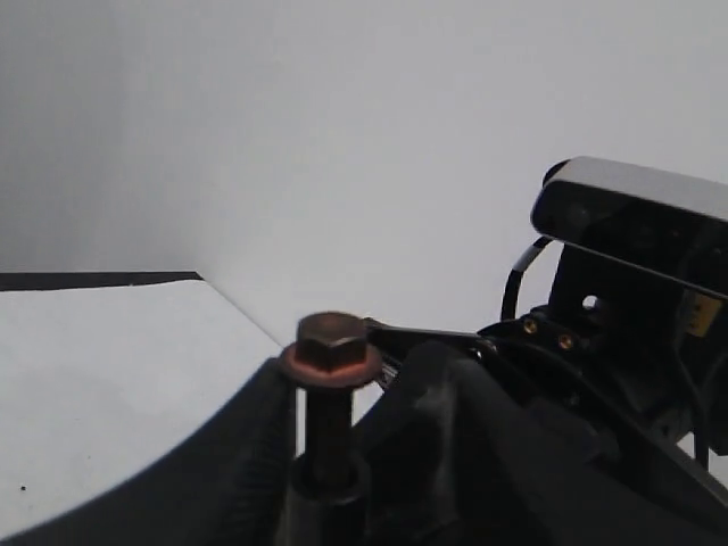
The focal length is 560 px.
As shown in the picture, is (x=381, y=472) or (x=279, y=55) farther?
(x=279, y=55)

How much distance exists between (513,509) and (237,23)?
0.852 metres

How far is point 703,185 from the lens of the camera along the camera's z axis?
170 mm

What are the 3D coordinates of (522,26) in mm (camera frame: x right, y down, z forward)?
(189, -267, 680)

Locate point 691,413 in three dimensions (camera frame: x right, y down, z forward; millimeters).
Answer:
(115, 58, 201)

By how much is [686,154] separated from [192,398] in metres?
0.611

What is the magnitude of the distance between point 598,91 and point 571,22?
87 millimetres

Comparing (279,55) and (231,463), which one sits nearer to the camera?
(231,463)

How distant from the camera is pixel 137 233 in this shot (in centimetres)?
92.8

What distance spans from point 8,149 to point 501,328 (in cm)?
106.3

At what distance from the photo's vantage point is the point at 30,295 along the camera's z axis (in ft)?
2.015

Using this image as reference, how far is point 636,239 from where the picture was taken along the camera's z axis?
16.9 centimetres

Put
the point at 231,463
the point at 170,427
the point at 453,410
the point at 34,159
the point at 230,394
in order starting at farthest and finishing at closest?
the point at 34,159 > the point at 230,394 > the point at 170,427 > the point at 453,410 > the point at 231,463

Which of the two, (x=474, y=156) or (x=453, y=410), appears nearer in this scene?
(x=453, y=410)

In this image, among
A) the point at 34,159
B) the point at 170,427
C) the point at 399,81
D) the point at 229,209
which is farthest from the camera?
the point at 34,159

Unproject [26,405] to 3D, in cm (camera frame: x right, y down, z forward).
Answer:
(-28.5, 13.2, 47.8)

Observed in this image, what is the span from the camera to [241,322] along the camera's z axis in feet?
2.815

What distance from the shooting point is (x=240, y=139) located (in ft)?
2.768

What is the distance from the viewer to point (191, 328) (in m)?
0.754

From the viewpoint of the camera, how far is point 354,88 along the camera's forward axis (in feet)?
2.526

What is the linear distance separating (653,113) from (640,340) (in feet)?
1.758

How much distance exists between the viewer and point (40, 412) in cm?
48.1

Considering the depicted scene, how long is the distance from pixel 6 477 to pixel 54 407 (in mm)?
90
